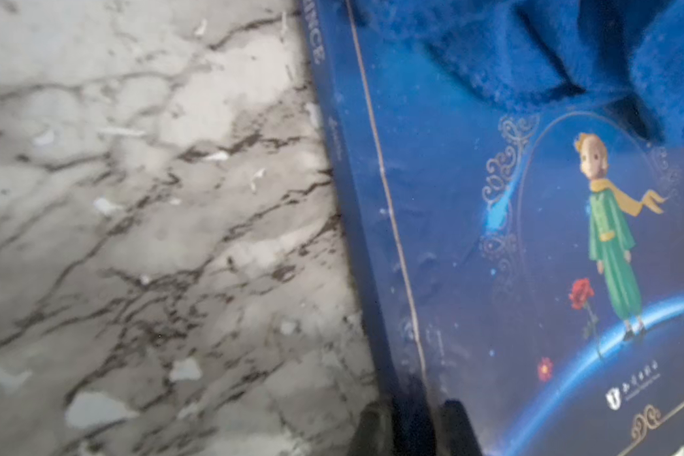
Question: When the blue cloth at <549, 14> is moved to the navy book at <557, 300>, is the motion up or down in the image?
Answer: down

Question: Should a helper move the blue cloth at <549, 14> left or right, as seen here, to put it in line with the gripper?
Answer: left

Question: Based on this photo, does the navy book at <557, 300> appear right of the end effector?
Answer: yes

